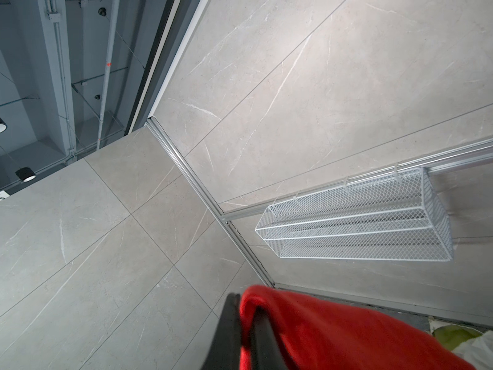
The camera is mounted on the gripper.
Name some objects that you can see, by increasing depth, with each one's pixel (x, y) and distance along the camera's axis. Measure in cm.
1. white wire basket: [437, 223], 36.7 cm
2. green cloth: [450, 336], 46.9 cm

